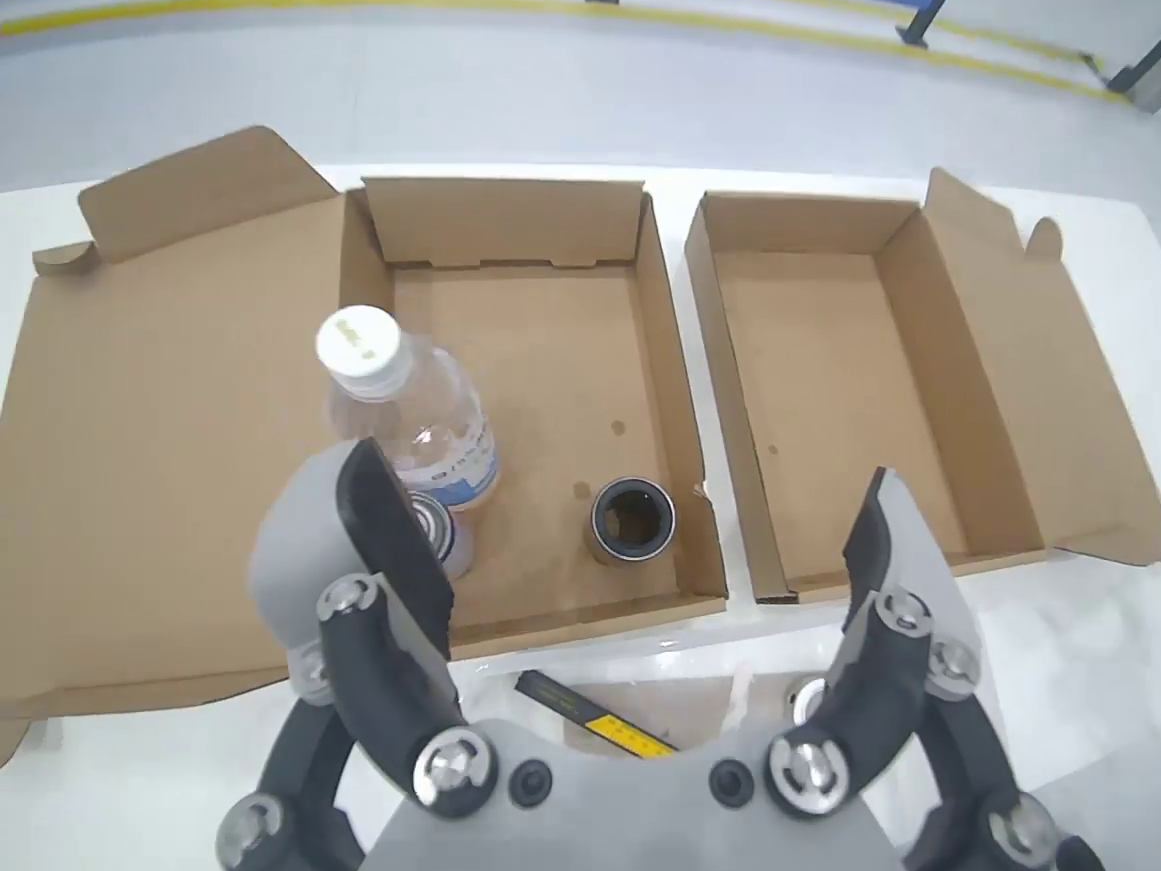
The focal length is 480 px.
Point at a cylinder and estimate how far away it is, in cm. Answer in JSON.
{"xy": [633, 513], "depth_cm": 30.6}
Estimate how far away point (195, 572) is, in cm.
26.3
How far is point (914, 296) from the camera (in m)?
0.434
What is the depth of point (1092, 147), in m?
2.055
